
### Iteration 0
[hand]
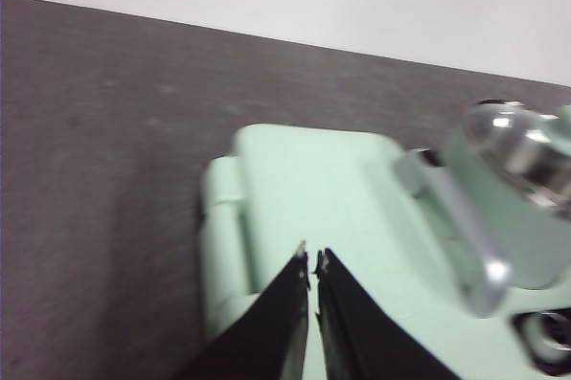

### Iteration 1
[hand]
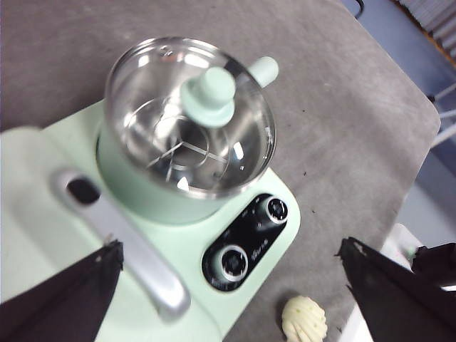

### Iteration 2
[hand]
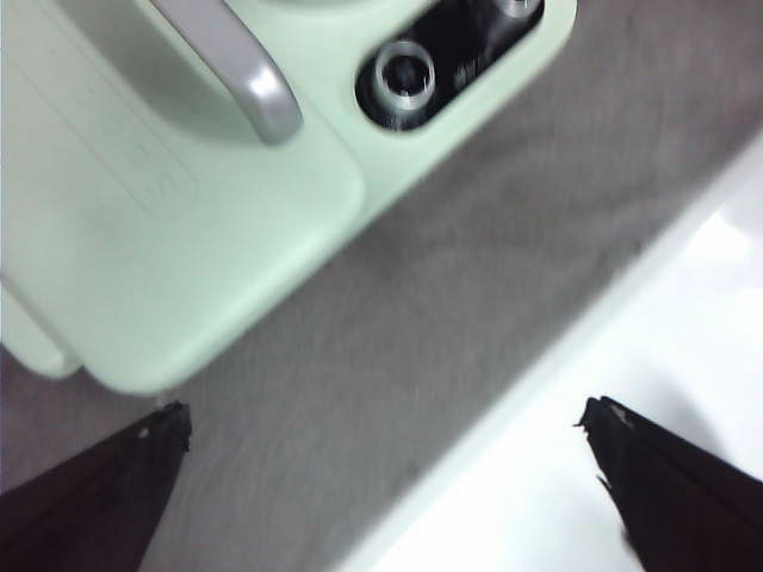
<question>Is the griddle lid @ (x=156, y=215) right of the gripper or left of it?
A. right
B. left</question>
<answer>B.</answer>
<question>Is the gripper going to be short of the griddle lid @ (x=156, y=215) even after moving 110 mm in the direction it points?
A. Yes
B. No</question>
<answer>A.</answer>
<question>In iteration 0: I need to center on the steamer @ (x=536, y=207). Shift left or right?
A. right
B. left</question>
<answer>A.</answer>
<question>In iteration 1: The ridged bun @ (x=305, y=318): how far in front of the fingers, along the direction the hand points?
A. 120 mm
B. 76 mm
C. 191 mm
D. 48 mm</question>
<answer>C.</answer>
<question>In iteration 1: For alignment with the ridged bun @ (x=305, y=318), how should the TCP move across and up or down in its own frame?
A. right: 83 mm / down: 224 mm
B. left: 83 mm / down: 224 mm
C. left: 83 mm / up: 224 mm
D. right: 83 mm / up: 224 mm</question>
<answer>A.</answer>
